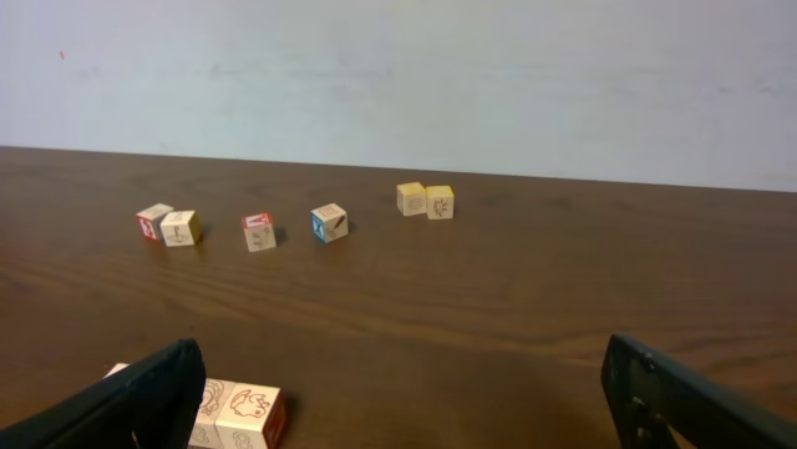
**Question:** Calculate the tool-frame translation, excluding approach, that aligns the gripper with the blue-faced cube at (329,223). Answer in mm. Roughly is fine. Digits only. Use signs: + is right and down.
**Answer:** [-72, 109]

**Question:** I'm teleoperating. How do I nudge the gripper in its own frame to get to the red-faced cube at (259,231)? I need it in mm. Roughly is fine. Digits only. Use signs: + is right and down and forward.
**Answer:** [-144, 113, 310]

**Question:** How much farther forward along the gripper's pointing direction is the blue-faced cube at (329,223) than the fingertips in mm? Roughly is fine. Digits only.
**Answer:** 321

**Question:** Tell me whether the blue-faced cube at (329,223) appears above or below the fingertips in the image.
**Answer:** Above

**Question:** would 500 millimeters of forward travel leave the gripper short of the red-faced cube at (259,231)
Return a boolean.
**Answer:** False

